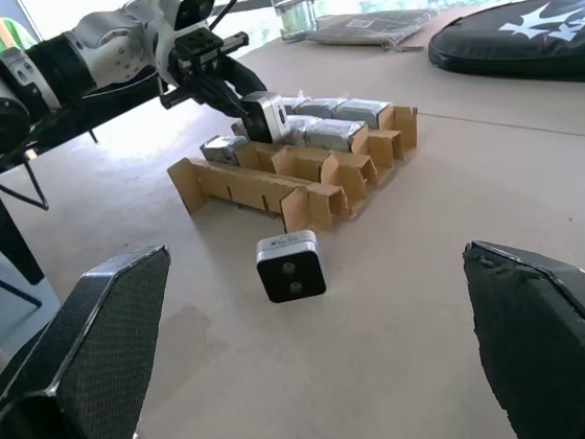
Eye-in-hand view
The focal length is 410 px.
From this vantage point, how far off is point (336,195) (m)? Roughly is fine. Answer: ~0.32 m
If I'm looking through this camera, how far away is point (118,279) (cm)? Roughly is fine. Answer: ~7 cm
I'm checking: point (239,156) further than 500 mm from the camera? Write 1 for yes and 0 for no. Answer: 0
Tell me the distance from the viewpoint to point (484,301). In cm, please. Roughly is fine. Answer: ~9 cm
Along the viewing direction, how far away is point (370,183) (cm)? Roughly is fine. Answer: ~36 cm
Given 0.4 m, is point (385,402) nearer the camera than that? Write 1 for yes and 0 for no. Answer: 1
